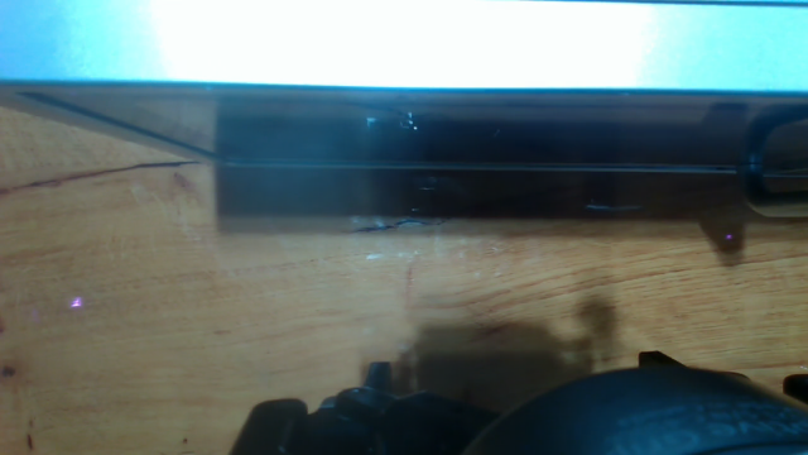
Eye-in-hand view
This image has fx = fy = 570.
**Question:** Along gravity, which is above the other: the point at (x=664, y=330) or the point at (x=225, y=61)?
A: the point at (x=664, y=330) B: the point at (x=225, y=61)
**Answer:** B

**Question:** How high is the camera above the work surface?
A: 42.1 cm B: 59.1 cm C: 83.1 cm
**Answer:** A

